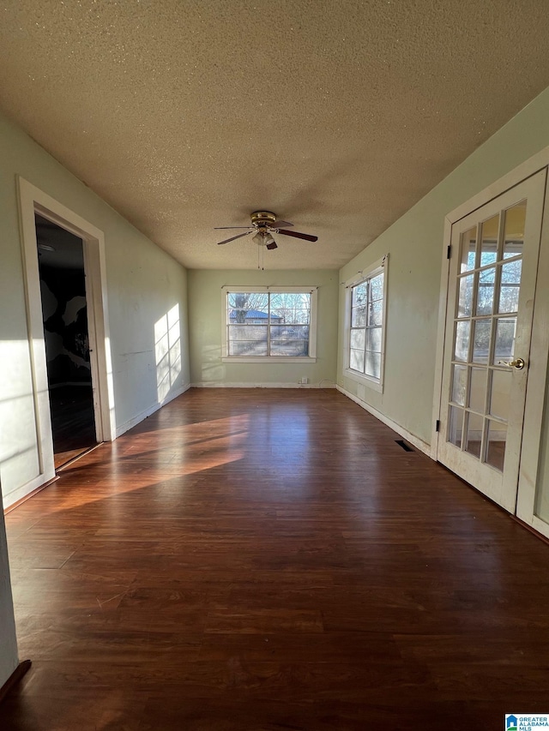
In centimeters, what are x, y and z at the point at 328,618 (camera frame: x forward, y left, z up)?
(114, -22, -103)

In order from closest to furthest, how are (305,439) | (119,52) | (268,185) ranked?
(119,52)
(268,185)
(305,439)

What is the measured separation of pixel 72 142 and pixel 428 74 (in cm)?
239

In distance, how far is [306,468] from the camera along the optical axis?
2.47m

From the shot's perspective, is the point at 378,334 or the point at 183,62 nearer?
the point at 183,62

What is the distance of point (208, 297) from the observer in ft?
19.9

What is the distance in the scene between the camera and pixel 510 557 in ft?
4.83

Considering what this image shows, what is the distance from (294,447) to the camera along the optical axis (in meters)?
2.93

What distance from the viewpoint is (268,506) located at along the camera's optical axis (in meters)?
1.91

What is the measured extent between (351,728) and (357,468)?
5.77 feet

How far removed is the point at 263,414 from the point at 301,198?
2.83 metres

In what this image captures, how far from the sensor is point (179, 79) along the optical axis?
1.57 metres

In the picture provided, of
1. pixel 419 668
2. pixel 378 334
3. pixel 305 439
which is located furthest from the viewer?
pixel 378 334

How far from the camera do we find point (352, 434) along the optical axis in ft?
11.1

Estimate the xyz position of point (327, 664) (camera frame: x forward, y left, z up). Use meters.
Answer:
(0.97, -0.18, -1.04)

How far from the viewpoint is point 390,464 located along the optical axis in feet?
8.39

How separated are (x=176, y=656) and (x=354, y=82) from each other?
2.82 m

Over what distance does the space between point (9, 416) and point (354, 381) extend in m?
4.56

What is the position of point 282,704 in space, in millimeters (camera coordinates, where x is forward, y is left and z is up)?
(865, -25, -1046)

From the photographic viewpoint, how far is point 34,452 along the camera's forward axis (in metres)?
2.11

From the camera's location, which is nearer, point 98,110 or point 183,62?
point 183,62

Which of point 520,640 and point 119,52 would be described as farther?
point 119,52

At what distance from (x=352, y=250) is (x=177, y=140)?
11.1 ft
